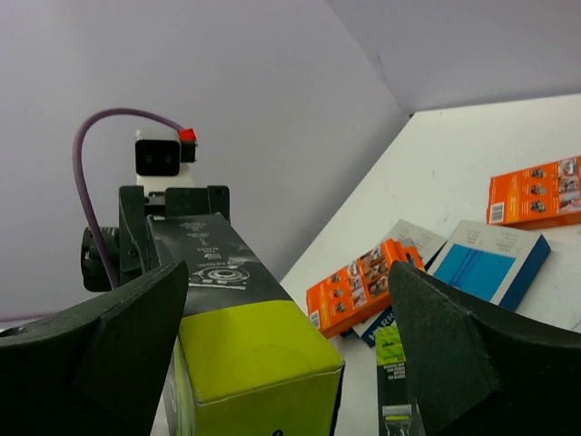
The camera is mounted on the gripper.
### How far would my fingertips travel in a straight line to get to the box near (493, 262)?
392mm

### What distance lies between the orange pack near (351, 294) and the tips of the gripper?
414mm

